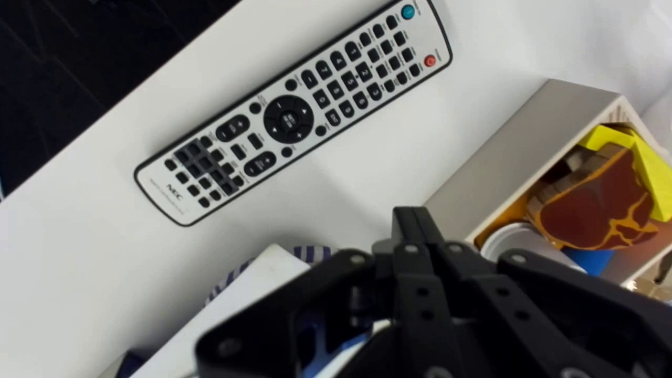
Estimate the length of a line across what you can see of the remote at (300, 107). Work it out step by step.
Real size ≈ 20.5 cm
Edge pixels: (152, 201), (440, 20)
Size in the image = sqrt((440 - 152)^2 + (201 - 20)^2) = 340 px
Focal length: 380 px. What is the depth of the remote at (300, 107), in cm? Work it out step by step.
Depth = focal length * real size / size in the image = 380 * 20.5 / 340 = 22.9 cm
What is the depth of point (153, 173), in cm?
23.3
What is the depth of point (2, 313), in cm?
28.0
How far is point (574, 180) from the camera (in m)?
0.228
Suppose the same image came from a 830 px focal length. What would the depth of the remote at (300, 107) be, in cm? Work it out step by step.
Depth = focal length * real size / size in the image = 830 * 20.5 / 340 = 50.0 cm
